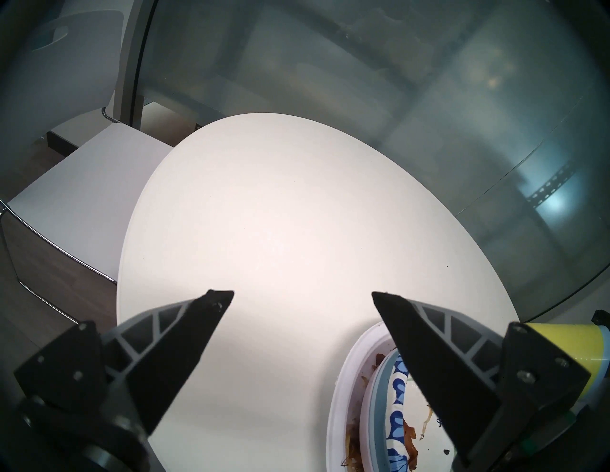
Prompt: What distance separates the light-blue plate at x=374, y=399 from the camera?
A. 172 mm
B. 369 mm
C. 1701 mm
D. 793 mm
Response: A. 172 mm

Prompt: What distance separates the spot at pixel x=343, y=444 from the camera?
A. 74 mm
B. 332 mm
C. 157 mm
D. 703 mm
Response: C. 157 mm

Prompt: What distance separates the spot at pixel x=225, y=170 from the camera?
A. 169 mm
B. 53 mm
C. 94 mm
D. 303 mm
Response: D. 303 mm

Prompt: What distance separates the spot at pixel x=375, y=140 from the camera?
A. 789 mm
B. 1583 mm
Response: A. 789 mm

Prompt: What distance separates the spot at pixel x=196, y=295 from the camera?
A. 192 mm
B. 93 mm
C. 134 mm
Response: A. 192 mm

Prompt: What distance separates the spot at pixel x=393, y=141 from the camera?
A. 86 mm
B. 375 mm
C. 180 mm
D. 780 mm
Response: D. 780 mm

